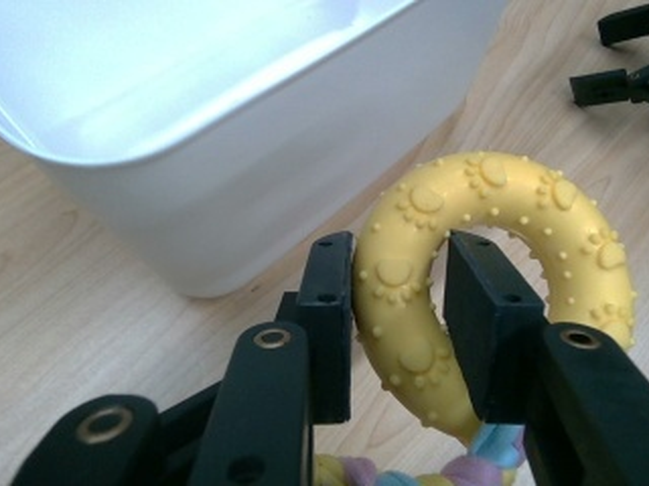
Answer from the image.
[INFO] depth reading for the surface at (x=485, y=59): 34.6cm.
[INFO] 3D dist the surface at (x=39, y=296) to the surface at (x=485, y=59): 35.2cm.
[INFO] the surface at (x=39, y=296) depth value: 25.8cm.
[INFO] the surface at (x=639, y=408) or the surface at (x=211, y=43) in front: The surface at (x=639, y=408).
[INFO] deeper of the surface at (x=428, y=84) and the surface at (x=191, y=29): The surface at (x=191, y=29).
